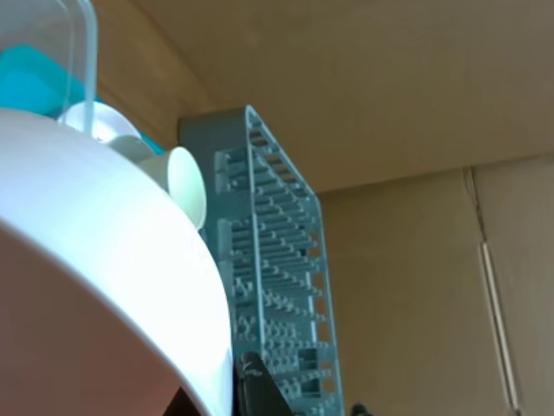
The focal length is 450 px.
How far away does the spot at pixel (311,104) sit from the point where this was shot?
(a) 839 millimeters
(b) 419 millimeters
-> a
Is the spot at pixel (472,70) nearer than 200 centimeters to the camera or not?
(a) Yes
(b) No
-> a
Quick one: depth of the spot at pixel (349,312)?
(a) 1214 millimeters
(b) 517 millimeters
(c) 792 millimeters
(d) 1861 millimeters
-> a
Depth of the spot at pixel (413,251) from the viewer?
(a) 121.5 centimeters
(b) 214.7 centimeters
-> a
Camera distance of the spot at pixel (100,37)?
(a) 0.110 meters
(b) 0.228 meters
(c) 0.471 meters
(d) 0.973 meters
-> c
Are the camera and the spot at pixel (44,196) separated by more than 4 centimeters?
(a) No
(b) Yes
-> b
